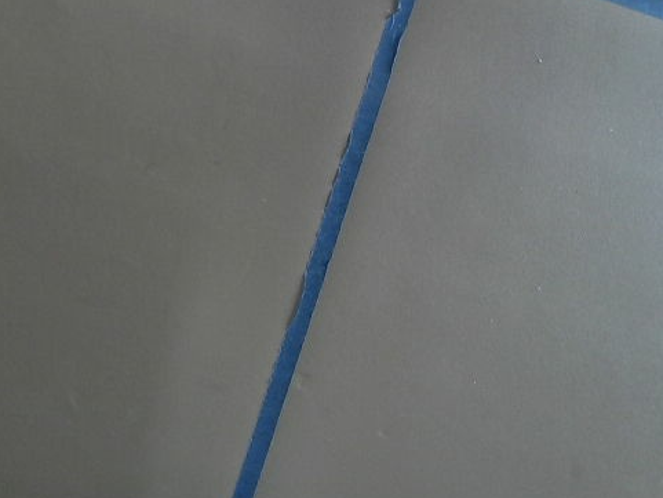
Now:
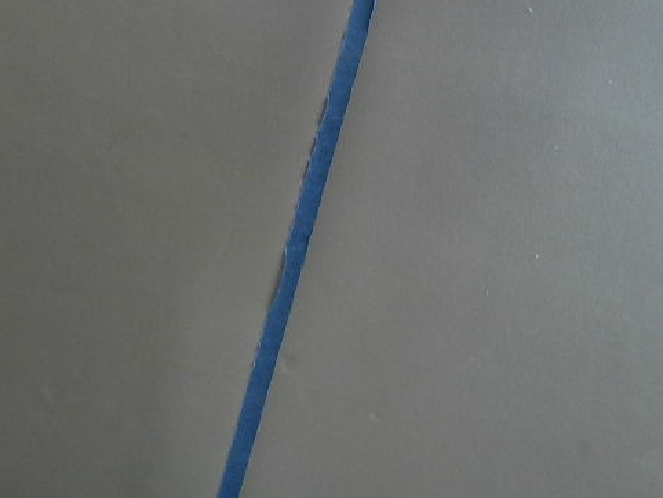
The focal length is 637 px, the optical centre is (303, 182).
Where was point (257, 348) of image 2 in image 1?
[274, 365]
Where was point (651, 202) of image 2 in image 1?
[645, 242]
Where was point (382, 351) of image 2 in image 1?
[391, 372]
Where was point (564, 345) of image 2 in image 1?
[561, 373]
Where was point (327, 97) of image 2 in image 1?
[350, 132]
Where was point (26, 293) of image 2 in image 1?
[59, 304]
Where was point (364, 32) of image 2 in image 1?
[387, 74]
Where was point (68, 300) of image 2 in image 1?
[98, 312]
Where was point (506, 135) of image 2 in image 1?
[514, 175]
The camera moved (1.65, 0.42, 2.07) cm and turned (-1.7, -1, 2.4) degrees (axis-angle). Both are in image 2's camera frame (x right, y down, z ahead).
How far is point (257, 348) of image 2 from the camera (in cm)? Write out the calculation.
Match in image 1: (274, 365)
Lens distortion: small
Without the rotation = (274, 365) rotated by (1.7, 1, -2.4) degrees = (293, 345)
Disparity in x = 293 − 257 = 36 px
Pixels from centre = 293 − 303 = -10 px
Depth = (focal length × move right − pixels from centre × move ahead) / disparity = (637 × 1.65 − (-10) × 2.07) / 36 = (1051.05 − (-20.7)) / 36 = 1071.75 / 36 = 29.8 cm
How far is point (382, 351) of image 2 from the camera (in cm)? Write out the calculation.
Match in image 1: (391, 372)
Lens distortion: small
Without the rotation = (391, 372) rotated by (1.7, 1, -2.4) degrees = (409, 348)
Disparity in x = 409 − 382 = 27 px
Pixels from centre = 409 − 303 = 106 px
Depth = (focal length × move right − pixels from centre × move ahead) / disparity = (637 × 1.65 − 106 × 2.07) / 27 = (1051.05 − 219.42) / 27 = 831.63 / 27 = 30.8 cm
